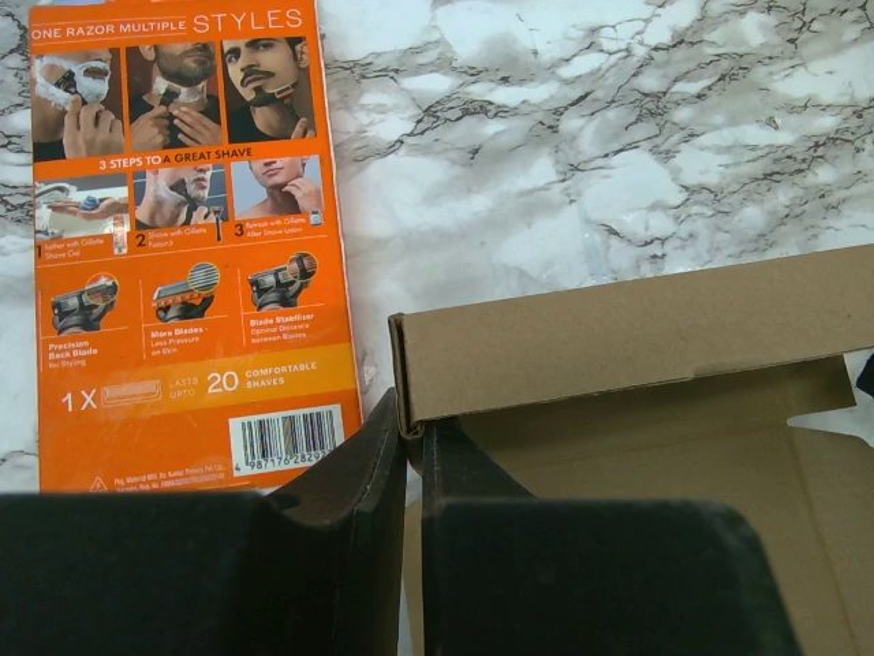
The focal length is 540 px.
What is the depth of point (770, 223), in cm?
22.2
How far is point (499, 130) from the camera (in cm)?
21.9
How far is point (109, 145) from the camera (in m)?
0.179
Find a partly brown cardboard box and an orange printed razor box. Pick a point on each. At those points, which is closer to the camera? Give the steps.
Partly brown cardboard box: at (747, 340), depth: about 10.6 cm
Orange printed razor box: at (195, 334), depth: about 17.1 cm
Comparison: 10.6 < 17.1
Closer: partly brown cardboard box
